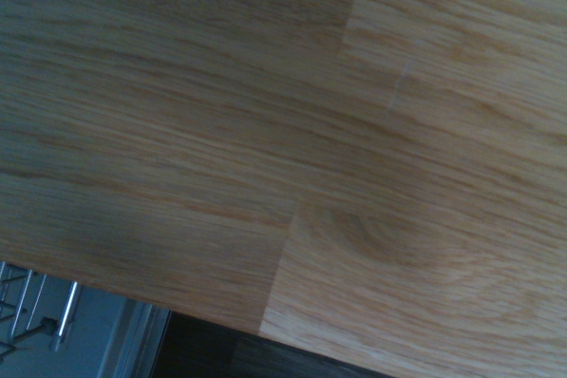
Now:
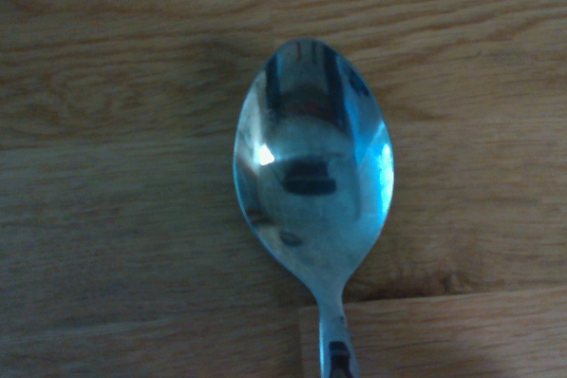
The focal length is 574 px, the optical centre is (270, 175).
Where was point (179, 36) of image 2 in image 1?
out of view
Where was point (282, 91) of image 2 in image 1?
out of view
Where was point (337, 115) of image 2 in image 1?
out of view
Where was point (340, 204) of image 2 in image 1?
out of view
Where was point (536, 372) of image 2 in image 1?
out of view
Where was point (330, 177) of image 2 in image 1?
out of view
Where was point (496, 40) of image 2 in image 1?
out of view
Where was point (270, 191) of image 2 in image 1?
out of view
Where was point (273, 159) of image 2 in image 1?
out of view
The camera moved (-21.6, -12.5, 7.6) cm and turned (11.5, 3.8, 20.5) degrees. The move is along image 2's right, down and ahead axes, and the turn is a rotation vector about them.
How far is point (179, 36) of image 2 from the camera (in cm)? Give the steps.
Same point in image 1: out of view, so can't triangulate
Depth ≈ 18.6 cm
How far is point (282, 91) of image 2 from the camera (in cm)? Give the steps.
Same point in image 1: out of view, so can't triangulate
Depth ≈ 15.0 cm
